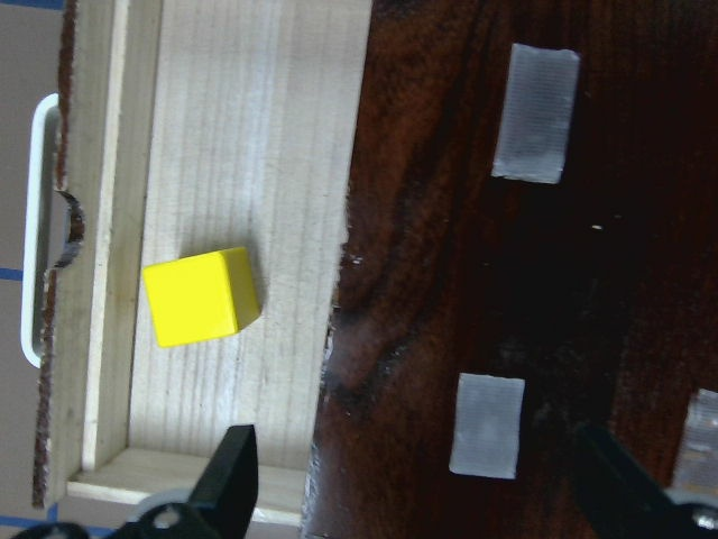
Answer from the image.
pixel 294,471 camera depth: 35 cm
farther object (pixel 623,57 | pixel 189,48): pixel 189,48
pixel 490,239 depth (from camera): 25 cm
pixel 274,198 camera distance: 33 cm
